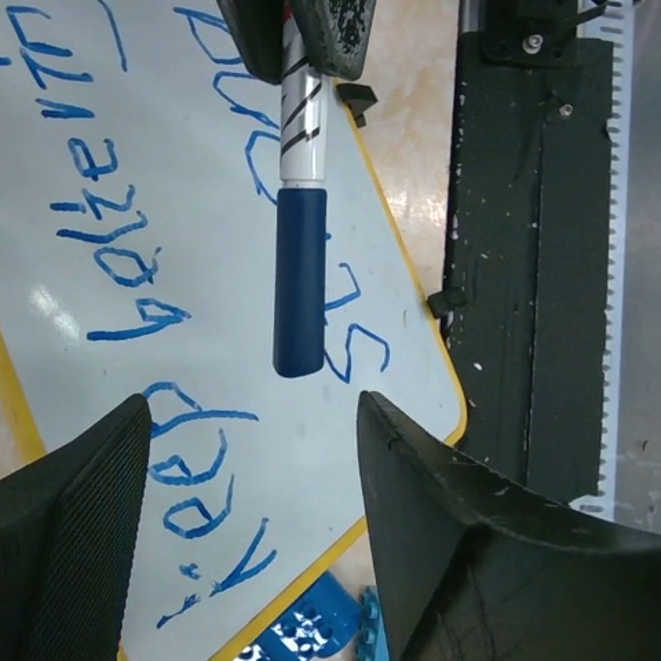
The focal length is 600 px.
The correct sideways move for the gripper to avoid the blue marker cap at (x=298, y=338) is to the left.
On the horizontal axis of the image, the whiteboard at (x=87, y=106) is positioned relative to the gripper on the left.
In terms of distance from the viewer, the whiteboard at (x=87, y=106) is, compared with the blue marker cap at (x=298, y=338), farther.
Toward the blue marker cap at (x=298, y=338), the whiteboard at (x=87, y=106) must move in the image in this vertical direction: down.
